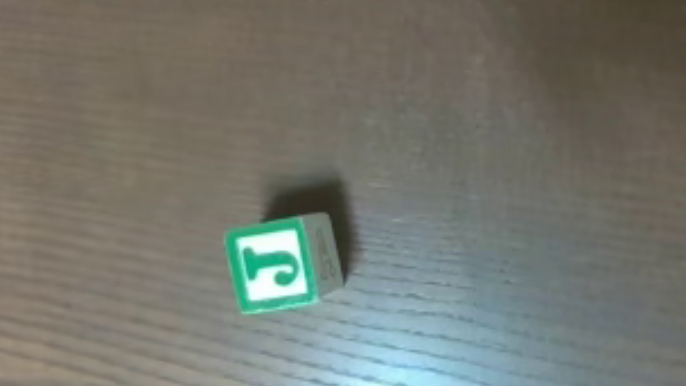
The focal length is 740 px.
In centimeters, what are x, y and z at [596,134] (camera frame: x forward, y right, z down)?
(25.0, 8.8, -2.0)

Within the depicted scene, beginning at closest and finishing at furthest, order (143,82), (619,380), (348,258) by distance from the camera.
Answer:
(619,380) → (348,258) → (143,82)

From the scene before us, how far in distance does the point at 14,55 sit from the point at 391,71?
156 mm

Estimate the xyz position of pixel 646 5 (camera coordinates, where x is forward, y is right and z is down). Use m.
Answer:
(0.245, 0.103, -0.063)

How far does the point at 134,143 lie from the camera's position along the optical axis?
0.985 feet

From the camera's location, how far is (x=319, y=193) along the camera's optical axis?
0.917 ft

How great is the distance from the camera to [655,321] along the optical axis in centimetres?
24.5

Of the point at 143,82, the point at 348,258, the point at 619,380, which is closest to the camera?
the point at 619,380

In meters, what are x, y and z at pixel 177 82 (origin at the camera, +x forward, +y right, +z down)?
(0.295, -0.063, -0.042)

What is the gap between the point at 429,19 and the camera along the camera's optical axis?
26.7 centimetres

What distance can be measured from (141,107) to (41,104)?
4.4 cm

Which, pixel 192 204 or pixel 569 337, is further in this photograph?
pixel 192 204

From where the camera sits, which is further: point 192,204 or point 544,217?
point 192,204

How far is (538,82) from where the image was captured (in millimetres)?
256

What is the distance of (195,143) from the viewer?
293 mm

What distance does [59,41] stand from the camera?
308 millimetres

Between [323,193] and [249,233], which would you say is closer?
[249,233]

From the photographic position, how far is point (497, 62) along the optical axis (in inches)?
10.24

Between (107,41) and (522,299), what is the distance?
0.189 metres

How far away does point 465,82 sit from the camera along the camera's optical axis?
263mm

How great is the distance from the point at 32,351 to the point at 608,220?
0.787 feet

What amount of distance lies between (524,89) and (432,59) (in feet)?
0.114

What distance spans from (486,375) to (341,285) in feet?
0.209
